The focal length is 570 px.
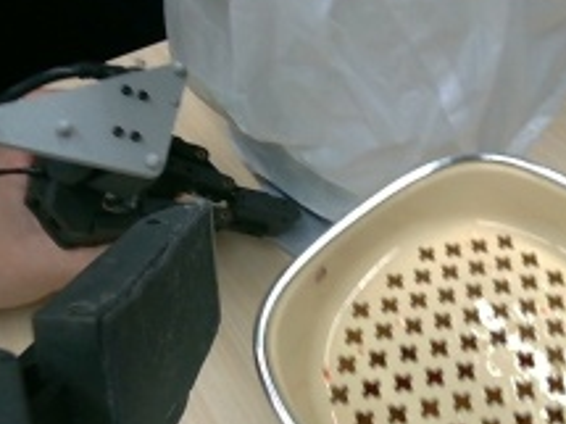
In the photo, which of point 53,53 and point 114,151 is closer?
point 114,151

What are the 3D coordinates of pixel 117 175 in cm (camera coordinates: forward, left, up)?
(28.3, 7.5, 1.8)

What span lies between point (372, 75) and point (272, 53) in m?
0.043

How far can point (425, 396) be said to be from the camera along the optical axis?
19.2 cm

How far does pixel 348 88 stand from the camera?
242 millimetres

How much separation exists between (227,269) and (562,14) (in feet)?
0.787

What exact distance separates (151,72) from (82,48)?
1.150 meters

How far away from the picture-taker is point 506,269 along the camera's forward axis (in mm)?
218

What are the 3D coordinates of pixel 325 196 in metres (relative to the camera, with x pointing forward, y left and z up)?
(0.329, -0.025, 0.009)

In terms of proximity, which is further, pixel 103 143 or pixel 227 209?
pixel 227 209

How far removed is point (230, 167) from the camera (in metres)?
0.428

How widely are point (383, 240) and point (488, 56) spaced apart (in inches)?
3.54

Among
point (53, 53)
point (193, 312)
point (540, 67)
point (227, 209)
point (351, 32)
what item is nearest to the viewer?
point (193, 312)

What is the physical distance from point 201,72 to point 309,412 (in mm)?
184

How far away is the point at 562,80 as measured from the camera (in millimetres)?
282

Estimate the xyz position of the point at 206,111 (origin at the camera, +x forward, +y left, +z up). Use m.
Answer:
(0.470, 0.059, 0.080)

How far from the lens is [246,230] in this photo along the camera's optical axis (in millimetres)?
344

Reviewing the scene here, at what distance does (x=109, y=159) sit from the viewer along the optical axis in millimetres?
259

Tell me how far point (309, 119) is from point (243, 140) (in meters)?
0.107

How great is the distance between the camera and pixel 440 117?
246mm

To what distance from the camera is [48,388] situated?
0.068 m

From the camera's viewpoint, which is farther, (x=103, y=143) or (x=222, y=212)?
(x=222, y=212)

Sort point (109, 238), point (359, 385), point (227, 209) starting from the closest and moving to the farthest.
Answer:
point (359, 385) → point (109, 238) → point (227, 209)
